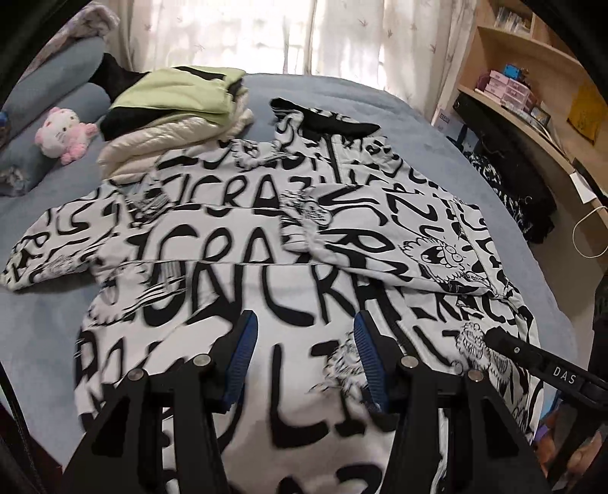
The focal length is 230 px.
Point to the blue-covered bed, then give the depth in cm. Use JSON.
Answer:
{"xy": [415, 135], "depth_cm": 64.1}

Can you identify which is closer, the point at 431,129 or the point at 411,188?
the point at 411,188

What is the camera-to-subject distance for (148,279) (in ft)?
0.75

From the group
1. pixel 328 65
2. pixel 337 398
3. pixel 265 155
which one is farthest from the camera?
pixel 328 65

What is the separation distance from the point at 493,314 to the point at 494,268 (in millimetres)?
93

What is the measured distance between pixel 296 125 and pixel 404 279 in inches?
15.62

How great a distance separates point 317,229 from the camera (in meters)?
0.33

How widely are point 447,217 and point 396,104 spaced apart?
31.64 inches

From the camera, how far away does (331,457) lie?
4.95 inches

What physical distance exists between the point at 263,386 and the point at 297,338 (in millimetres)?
59

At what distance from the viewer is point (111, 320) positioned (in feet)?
0.62

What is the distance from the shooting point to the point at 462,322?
23.9cm

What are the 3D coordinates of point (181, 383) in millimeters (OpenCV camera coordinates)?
(-40, 41, 62)

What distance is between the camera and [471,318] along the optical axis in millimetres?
243

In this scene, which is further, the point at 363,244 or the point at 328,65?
the point at 328,65

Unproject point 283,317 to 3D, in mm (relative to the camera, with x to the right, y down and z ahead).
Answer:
(-20, 59, 232)

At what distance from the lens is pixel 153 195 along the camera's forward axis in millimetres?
306

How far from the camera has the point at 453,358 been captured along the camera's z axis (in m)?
0.19
